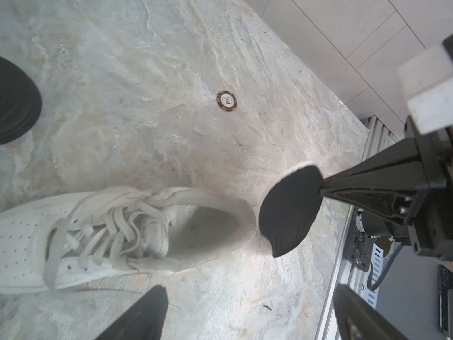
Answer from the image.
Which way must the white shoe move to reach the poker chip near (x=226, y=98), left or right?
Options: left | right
right
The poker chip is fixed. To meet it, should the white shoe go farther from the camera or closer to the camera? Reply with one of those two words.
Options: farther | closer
farther
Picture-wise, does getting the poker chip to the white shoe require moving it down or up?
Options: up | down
down
